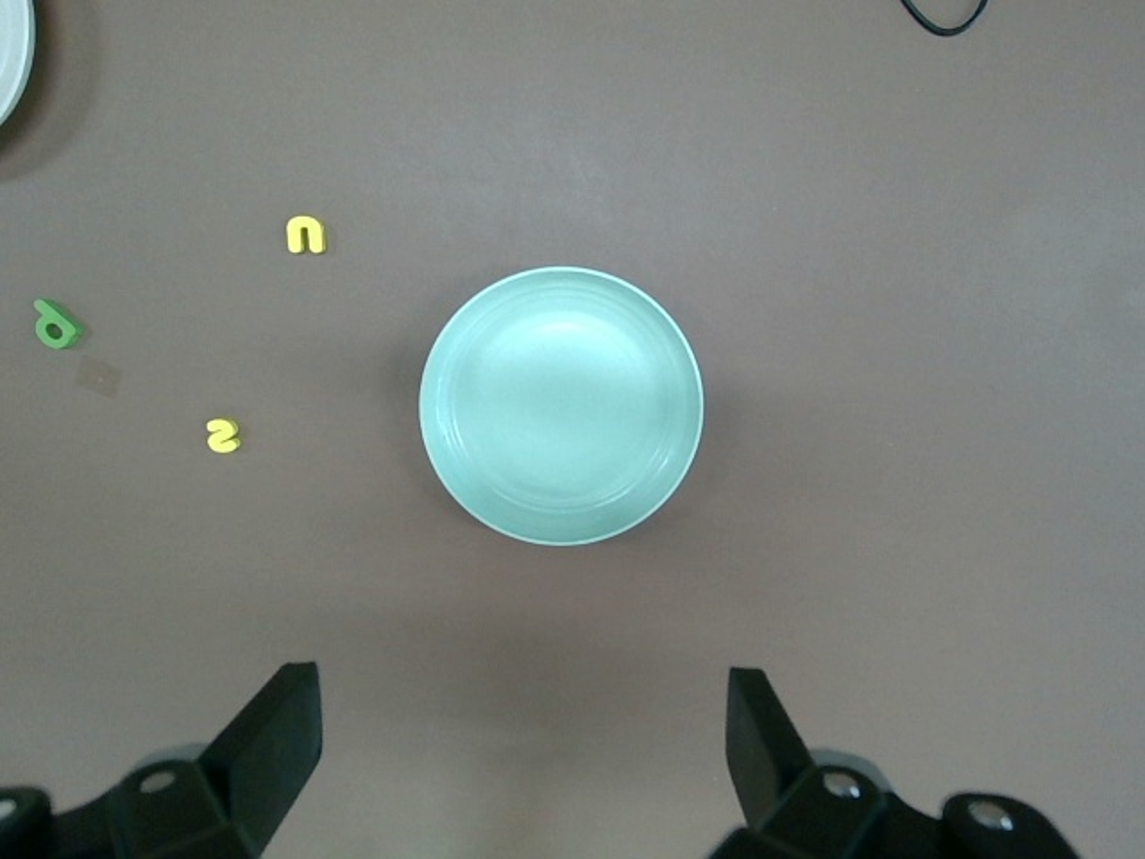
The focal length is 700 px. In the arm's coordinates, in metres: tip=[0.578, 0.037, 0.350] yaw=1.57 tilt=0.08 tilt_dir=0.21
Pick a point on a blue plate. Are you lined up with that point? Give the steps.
Blue plate: at (562, 389)
Spot straight below the gripper: (548, 420)
Offset right in the picture ≈ 0.010 m
Offset up in the picture ≈ 0.023 m
Picture right, in the arm's axes = (cos(yaw), sin(yaw)) = (cos(1.57), sin(1.57)) = (0.001, 1.000)
Picture up, in the arm's axes = (-sin(yaw), cos(yaw)) = (-1.000, 0.001)
Move = offset right × picture right + offset up × picture up = 0.010 × (0.001, 1.000) + 0.023 × (-1.000, 0.001) = (-0.023, 0.010) m
Goal = tip + move = (0.578, 0.037) + (-0.023, 0.010) = (0.555, 0.047) m
Length of the move = √((-0.023)² + 0.010²) = 0.025 m
Lined up (within 0.02 m)? 0.025 ≥ 0.02, so no
